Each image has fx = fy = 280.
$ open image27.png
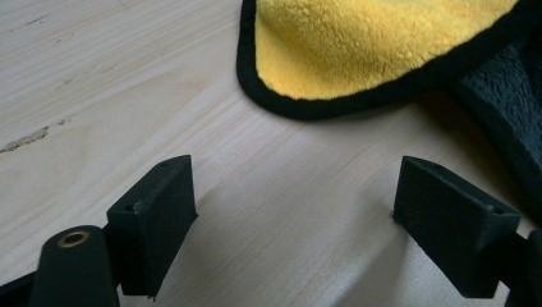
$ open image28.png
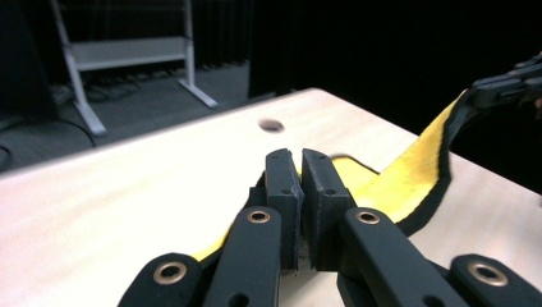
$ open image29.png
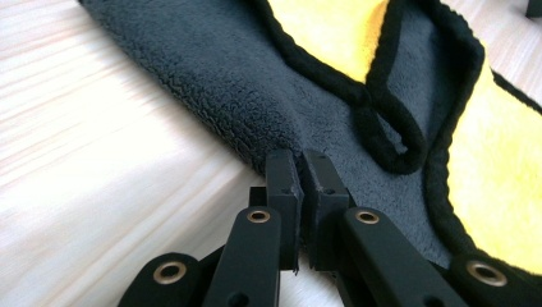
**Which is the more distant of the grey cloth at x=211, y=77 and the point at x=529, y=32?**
The farther one is the point at x=529, y=32.

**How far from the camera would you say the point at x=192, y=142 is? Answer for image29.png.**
It's 12.0 centimetres away.

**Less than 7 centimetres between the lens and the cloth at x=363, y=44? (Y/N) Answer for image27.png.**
N.

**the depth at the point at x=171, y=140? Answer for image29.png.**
That's 11.8 centimetres.

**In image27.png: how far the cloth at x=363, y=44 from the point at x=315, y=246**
Somewhere around 8.0 centimetres.

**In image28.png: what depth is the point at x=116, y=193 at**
Around 36.2 centimetres.

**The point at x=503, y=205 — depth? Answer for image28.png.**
Looks like 43.8 centimetres.

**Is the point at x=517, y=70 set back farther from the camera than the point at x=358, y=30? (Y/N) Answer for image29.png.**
Y.

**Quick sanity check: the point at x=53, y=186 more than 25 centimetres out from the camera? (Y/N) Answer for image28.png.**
Y.

